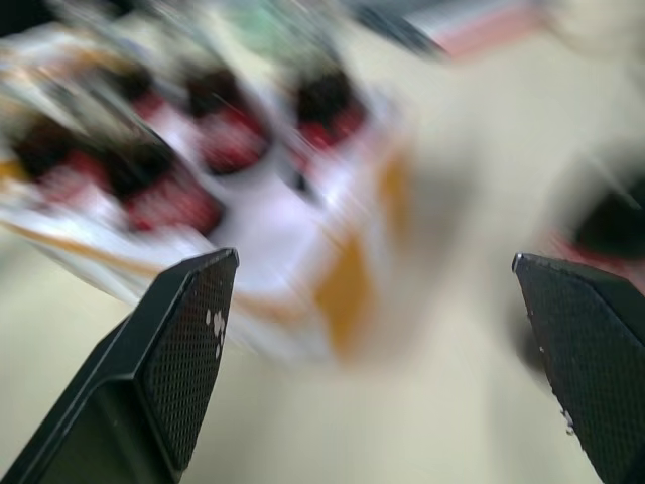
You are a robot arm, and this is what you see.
> Say the depth of the spot at pixel column 572, row 375. Use inches. Round it. Leave out the unit.
3
> Say the depth of the spot at pixel column 548, row 260. Use inches. Round it. Leave out the unit.
4
> Say the depth of the spot at pixel column 480, row 22. Use inches. Round it. Leave out the unit.
19
> Say the depth of the spot at pixel column 557, row 275. Use inches. Round it. Leave out the unit.
3
